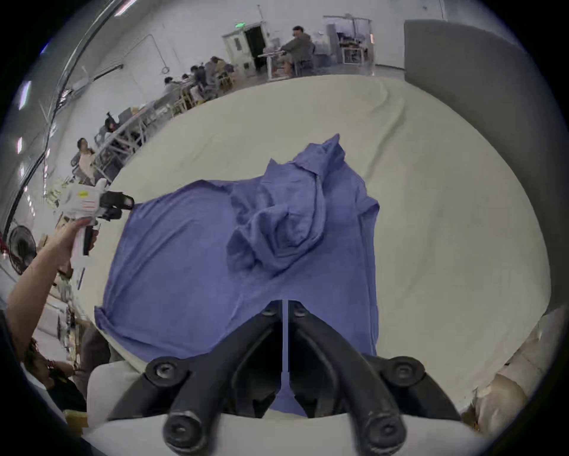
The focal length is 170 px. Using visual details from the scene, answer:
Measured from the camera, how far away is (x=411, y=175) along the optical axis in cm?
23.4

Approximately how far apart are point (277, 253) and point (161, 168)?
0.562 m

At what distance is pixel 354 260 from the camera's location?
15.1cm

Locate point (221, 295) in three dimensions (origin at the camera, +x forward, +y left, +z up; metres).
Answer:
(0.204, 0.085, -0.090)

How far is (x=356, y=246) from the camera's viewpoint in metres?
0.149

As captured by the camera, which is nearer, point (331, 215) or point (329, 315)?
point (329, 315)

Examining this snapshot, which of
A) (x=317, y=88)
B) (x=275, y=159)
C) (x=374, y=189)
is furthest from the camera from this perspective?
(x=317, y=88)

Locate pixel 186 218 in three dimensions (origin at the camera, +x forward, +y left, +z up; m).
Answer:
(0.261, 0.169, 0.017)

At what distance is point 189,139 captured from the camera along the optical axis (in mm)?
529

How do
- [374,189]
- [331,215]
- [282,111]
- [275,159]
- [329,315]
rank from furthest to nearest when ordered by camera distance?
[282,111] → [275,159] → [374,189] → [331,215] → [329,315]

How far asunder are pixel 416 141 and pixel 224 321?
51.2cm

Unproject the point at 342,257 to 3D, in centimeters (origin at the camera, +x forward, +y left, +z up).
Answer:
(14.7, -5.3, -2.7)

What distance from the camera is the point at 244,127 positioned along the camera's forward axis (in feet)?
1.476

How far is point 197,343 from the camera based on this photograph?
0.568 ft

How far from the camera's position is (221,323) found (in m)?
0.186

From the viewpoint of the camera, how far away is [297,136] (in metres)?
0.356

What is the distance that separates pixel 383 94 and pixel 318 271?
77.1cm

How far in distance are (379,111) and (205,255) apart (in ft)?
1.882

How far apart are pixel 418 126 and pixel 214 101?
3.904 feet

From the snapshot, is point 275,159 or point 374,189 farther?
point 275,159

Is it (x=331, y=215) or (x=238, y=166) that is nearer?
(x=331, y=215)

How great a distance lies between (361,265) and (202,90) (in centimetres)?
510.5

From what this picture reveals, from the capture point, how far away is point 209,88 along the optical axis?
3083 mm
